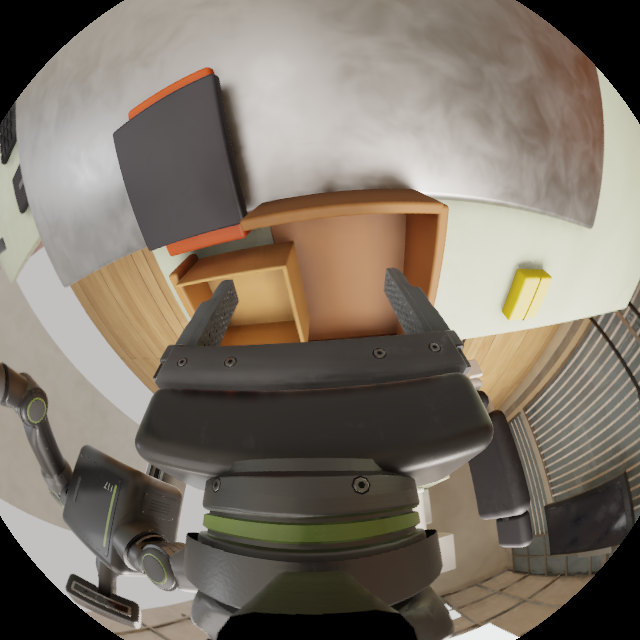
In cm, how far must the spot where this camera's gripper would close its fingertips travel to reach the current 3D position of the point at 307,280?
12.4

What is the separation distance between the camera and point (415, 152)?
0.540 ft

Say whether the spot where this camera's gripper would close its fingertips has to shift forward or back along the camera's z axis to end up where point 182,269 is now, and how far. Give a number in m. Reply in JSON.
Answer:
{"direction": "forward", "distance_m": 0.063}

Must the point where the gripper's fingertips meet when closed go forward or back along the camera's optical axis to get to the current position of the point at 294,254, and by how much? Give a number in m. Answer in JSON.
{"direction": "forward", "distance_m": 0.083}

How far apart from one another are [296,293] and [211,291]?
136 millimetres

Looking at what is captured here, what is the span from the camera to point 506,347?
1766 millimetres

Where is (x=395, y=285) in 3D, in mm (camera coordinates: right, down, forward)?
(48, -22, 138)

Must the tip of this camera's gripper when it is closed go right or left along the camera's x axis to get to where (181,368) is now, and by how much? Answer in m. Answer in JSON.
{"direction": "left", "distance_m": 0.043}

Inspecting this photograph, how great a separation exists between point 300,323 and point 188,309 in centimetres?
14.0

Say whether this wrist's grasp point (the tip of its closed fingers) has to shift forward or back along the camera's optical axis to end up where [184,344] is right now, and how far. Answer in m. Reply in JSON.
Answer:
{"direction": "back", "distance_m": 0.063}

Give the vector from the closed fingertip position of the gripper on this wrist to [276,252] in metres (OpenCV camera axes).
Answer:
(-0.038, -0.044, 0.065)

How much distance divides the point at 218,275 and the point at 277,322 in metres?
0.131

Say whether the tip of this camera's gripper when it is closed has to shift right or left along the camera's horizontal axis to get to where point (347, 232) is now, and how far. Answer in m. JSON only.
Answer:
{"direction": "right", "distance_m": 0.039}

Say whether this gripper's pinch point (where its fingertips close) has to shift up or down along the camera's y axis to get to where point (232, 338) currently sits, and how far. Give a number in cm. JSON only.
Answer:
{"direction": "down", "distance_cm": 5.3}

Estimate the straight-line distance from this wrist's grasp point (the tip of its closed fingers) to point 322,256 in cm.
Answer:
11.1

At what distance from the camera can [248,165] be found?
0.178 meters

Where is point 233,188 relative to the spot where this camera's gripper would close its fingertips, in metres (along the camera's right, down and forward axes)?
(-0.070, -0.093, 0.009)

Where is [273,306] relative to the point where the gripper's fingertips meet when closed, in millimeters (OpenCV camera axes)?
(-56, 8, 144)

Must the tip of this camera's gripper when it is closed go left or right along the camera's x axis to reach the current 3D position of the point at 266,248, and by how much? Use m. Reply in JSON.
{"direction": "left", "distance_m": 0.053}

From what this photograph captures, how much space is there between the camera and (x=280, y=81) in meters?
0.121
